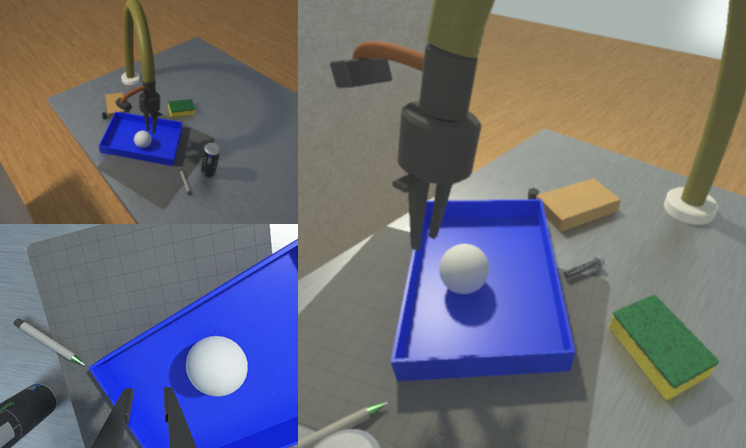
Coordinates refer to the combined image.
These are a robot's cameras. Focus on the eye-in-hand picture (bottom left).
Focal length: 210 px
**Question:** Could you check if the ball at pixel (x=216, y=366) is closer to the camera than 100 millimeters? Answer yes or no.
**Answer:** no

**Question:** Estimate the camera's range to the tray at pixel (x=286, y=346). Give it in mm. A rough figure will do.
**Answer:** 244 millimeters

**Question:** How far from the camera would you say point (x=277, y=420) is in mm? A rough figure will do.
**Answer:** 265 millimeters

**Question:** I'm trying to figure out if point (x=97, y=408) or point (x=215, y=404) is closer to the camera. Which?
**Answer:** point (x=215, y=404)

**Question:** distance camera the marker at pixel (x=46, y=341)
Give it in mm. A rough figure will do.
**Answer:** 306 millimeters

